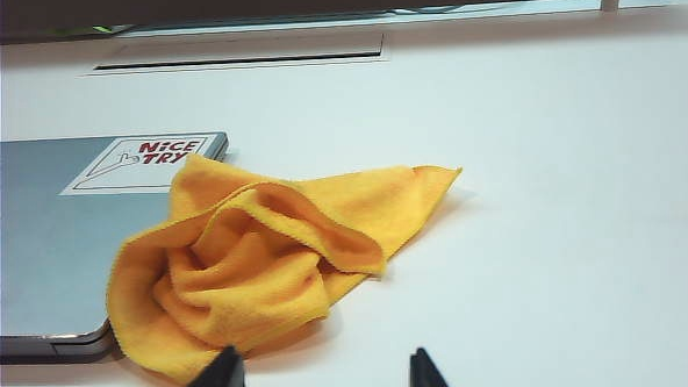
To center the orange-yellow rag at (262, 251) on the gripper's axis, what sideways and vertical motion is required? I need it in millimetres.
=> Shift 62 millimetres left and 122 millimetres down.
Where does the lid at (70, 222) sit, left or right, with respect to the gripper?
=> I'd say left.
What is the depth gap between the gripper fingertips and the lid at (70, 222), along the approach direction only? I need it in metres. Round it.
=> Around 0.22 metres to go.
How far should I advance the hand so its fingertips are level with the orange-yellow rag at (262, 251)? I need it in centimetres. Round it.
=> That'd be 17 centimetres.
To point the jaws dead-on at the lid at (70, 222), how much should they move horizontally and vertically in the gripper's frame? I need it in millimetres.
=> Shift 203 millimetres left and 140 millimetres down.
